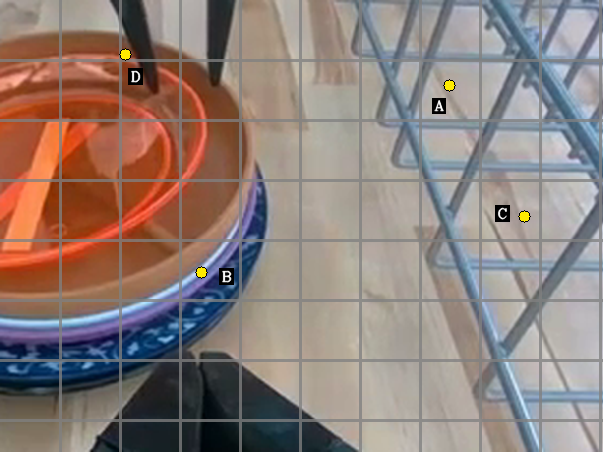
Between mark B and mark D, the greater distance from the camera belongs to mark D.
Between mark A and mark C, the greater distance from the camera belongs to mark A.
